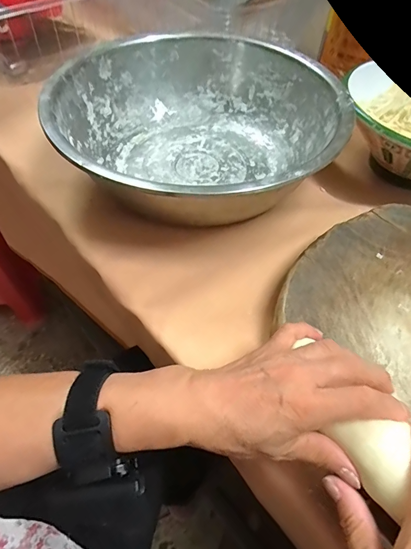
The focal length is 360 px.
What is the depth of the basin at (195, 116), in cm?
45.2
